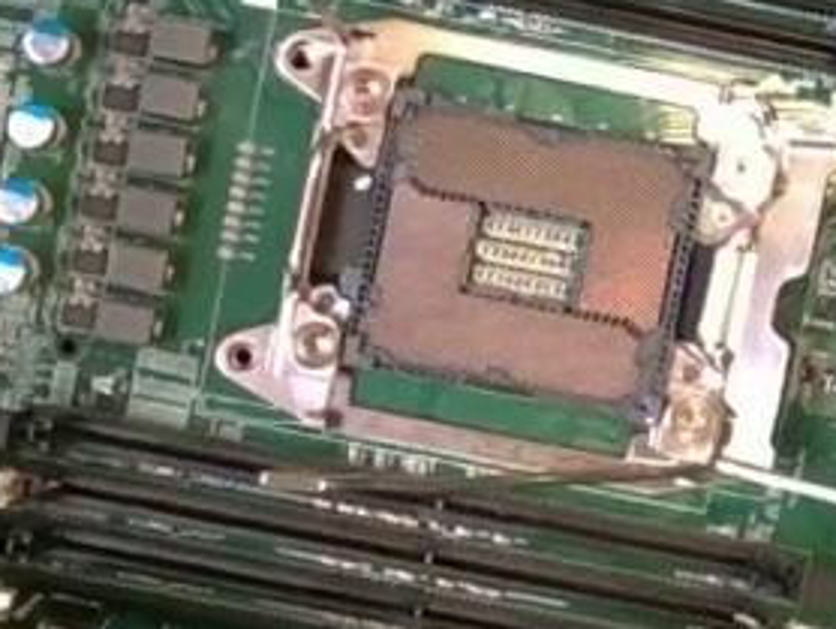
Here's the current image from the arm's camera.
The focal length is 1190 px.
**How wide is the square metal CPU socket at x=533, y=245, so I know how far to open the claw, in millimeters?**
58 mm.

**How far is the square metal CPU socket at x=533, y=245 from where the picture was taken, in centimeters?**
22.0 cm.

